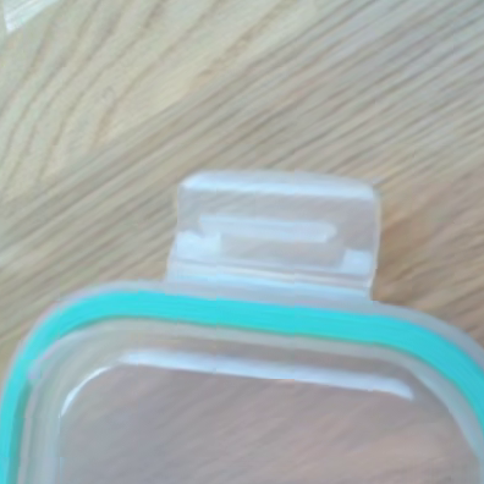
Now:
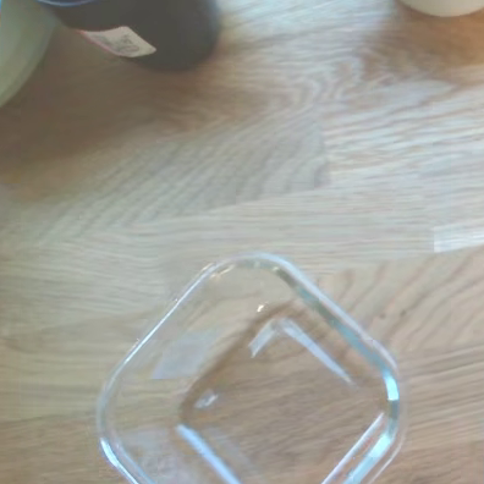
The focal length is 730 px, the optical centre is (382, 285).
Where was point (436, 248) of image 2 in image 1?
[8, 26]
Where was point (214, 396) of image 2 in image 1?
out of view
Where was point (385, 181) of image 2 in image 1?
out of view
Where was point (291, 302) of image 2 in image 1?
out of view
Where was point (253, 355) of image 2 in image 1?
out of view
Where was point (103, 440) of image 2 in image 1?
out of view
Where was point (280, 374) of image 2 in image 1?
out of view
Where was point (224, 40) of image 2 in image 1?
out of view
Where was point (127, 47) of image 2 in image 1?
out of view
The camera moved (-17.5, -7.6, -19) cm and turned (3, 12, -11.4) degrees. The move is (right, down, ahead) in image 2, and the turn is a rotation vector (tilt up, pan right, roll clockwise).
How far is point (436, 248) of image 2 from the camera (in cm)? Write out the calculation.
Match in image 1: (8, 26)
Lens distortion: small
Without the rotation = (8, 26) rotated by (-3, -12, 11.4) degrees = (-133, -56)
Parallax in x = -133 - 436 = -569 px
Pixels from centre = -133 - 382 = -515 px
Depth = (focal length * move right - pixels from centre * move ahead) / parallax = (730 * (-17.5) - (-515) * (-19)) / (-569) = (-12775 - 9785) / (-569) = -22560 / (-569) = 39.6 cm
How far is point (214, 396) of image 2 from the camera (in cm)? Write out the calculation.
Match in image 1: out of view, so can't triangulate
Depth by eye: about 40.8 cm
